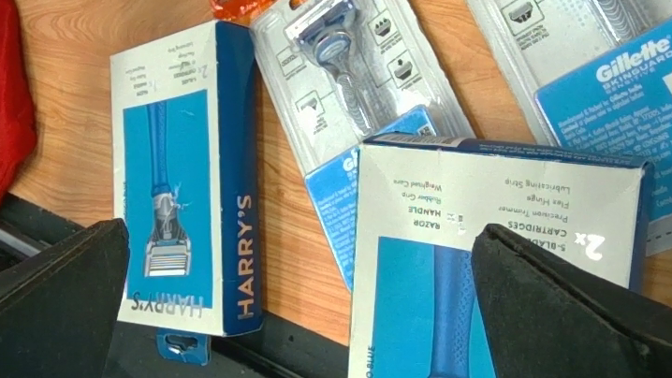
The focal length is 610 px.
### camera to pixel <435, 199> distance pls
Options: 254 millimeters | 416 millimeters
254 millimeters

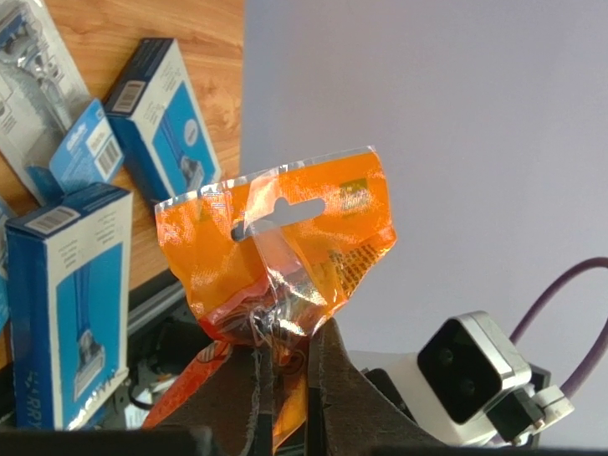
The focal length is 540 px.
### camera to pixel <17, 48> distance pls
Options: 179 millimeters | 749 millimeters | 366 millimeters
366 millimeters

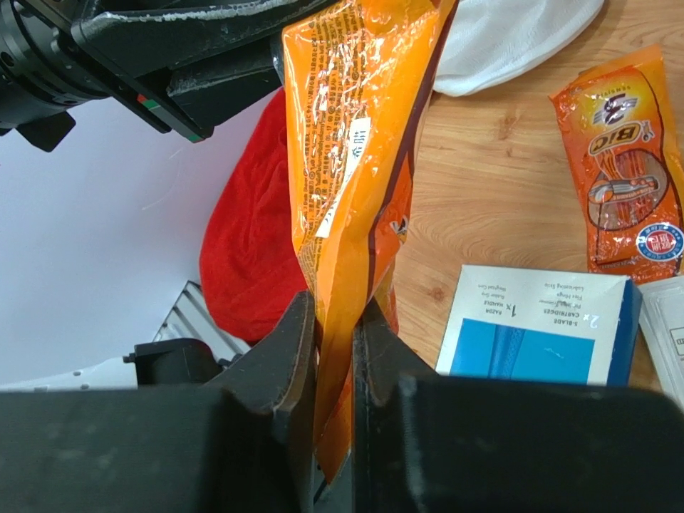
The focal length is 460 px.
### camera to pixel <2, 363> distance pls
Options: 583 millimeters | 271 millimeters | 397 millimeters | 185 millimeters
583 millimeters

